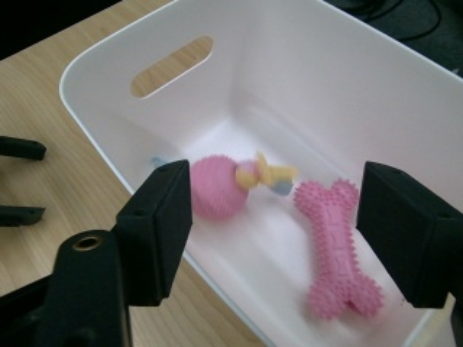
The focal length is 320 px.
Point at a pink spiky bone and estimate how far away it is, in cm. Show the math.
Location: (343, 288)
Edges: (330, 189), (346, 307)
Span in the image = √((346 − 330)² + (307 − 189)²) = 119 px
Real span ≈ 9.4 cm
Distance from the camera = focal length × real span ÷ span in the image = 320 × 9.4 ÷ 119 = 25.3 cm
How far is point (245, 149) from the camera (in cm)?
33.1
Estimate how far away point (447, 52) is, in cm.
127.1
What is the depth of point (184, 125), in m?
0.31
